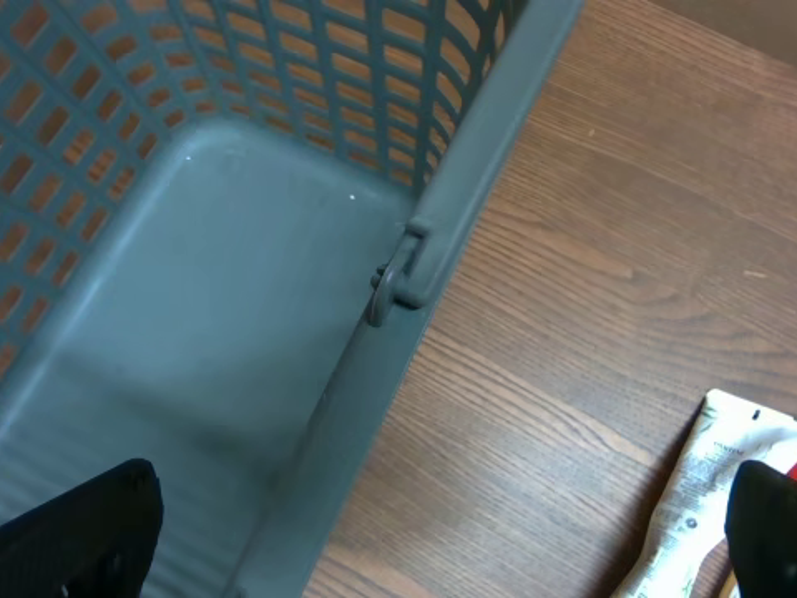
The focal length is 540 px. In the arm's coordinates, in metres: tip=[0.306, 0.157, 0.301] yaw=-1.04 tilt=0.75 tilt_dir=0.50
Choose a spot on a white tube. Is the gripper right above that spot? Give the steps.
White tube: at (743, 431)
Where the gripper would land: (423, 470)
Error right in the image ≈ 0.217 m
Error up in the image ≈ 0.027 m
Image right, in the arm's axes = (cos(yaw), sin(yaw)) = (cos(-1.04), sin(-1.04)) = (0.506, -0.862)
Image up, in the arm's axes = (-sin(yaw), cos(yaw)) = (0.862, 0.506)
Move = error right * image right + error up * image up = 0.217 * (0.506, -0.862) + 0.027 * (0.862, 0.506) = (0.133, -0.173) m
Target = tip + move = (0.306, 0.157) + (0.133, -0.173) = (0.439, -0.016) m
Distance to move = sqrt(0.133^2 + (-0.173)^2) = 0.218 m
Lined up (within 0.02 m)? 0.218 >= 0.02, so no
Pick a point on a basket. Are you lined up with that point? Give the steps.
Basket: at (200, 166)
Where the gripper would land: (423, 470)
Error right in the image ≈ -0.180 m
Error up in the image ≈ 0.226 m
Image right, in the arm's axes = (cos(yaw), sin(yaw)) = (cos(-1.04), sin(-1.04)) = (0.506, -0.862)
Image up, in the arm's axes = (-sin(yaw), cos(yaw)) = (0.862, 0.506)
Move = error right * image right + error up * image up = -0.180 * (0.506, -0.862) + 0.226 * (0.862, 0.506) = (0.104, 0.270) m
Target = tip + move = (0.306, 0.157) + (0.104, 0.270) = (0.410, 0.427) m
Distance to move = sqrt(0.104^2 + 0.270^2) = 0.289 m
Lined up (within 0.02 m)? 0.289 >= 0.02, so no
